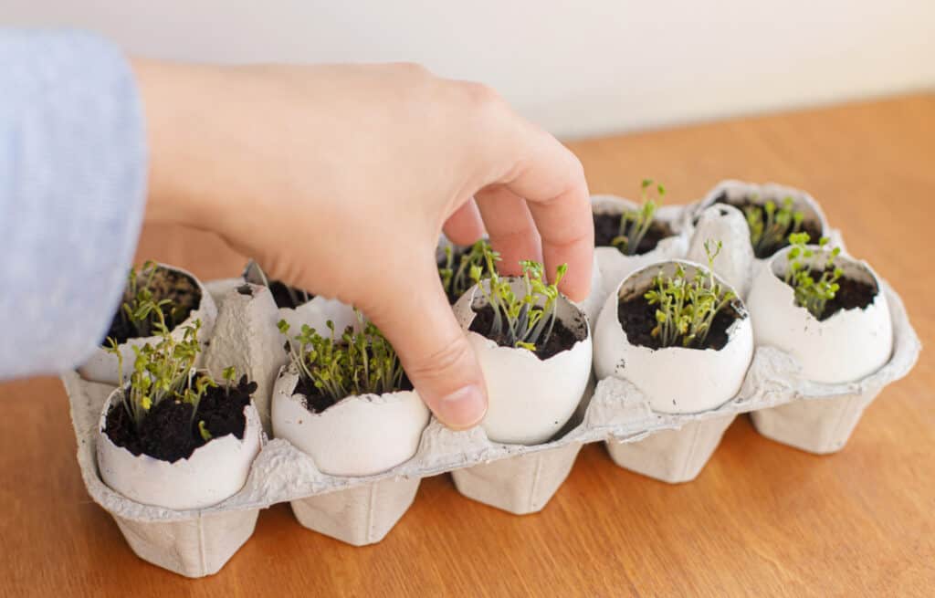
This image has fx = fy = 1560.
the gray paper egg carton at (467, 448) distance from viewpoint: 44.1 cm.
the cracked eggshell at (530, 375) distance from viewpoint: 43.8 cm.
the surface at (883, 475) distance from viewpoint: 48.5 cm.
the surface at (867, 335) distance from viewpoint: 46.7 cm.
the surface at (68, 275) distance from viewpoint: 33.4 cm.
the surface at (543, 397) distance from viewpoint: 44.2 cm.
